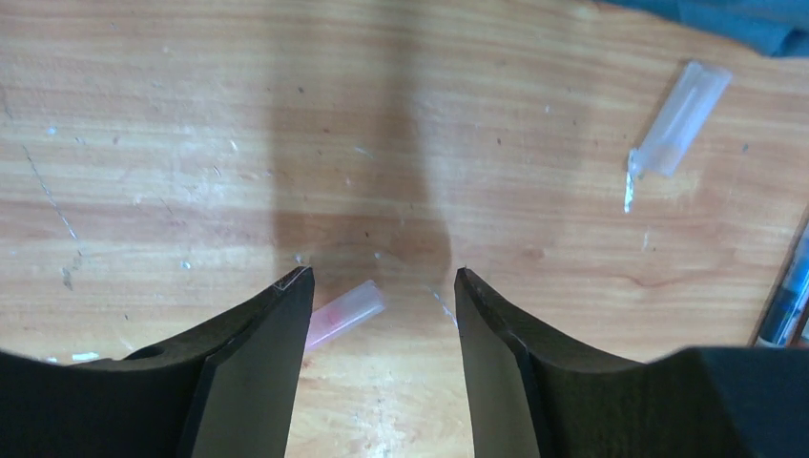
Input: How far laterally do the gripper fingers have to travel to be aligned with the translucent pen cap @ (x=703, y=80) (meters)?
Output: right by 0.114
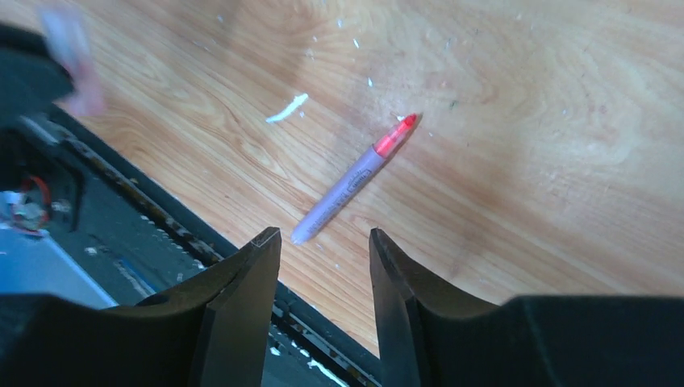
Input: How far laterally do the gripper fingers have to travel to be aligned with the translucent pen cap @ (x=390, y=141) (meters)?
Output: right by 0.032
